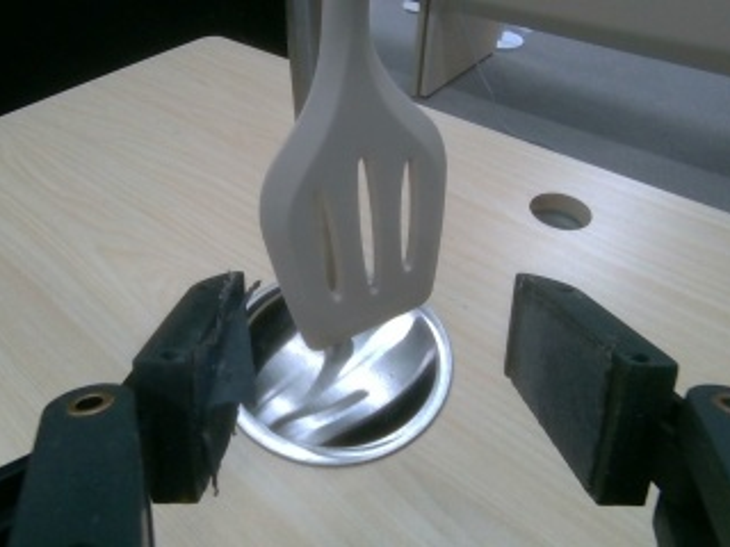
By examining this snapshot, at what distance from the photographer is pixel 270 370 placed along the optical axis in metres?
0.302

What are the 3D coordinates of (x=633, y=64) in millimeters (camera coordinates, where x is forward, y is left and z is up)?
(2228, -1164, 911)

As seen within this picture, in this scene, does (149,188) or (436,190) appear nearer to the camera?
(436,190)

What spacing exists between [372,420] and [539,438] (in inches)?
3.68

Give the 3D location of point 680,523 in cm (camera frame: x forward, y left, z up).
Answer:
(6.8, -4.2, -3.3)

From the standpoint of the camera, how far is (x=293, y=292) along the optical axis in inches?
7.82

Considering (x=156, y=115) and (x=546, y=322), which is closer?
(x=546, y=322)

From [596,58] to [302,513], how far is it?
252.6cm

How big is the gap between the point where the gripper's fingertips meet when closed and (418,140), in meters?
0.099

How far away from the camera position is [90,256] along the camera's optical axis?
1.207 ft

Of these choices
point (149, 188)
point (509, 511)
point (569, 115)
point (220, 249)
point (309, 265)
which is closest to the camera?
point (309, 265)

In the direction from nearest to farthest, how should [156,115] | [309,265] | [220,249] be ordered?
[309,265]
[220,249]
[156,115]

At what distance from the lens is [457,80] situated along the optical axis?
6.859 feet

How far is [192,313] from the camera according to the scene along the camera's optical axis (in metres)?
0.081

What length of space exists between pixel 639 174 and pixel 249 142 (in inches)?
62.02

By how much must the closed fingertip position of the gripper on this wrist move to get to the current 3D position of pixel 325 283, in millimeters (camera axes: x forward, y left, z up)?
(90, 18, 2)

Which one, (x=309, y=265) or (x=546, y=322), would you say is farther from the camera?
(x=309, y=265)

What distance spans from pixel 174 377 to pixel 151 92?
57.4 cm

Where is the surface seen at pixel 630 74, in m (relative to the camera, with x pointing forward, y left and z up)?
(2.171, -1.125, 0.849)

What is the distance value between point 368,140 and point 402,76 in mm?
1991

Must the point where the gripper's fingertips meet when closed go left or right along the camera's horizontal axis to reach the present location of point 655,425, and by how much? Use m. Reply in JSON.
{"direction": "right", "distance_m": 0.040}

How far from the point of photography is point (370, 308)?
22.0cm

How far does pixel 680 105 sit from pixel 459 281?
210.6cm

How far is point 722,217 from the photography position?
1.408 ft

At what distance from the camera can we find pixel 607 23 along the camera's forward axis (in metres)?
1.463

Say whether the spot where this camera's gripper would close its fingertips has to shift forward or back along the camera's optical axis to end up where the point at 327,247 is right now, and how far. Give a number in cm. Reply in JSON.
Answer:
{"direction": "forward", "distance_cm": 8.5}

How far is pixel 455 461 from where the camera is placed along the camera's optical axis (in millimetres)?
273
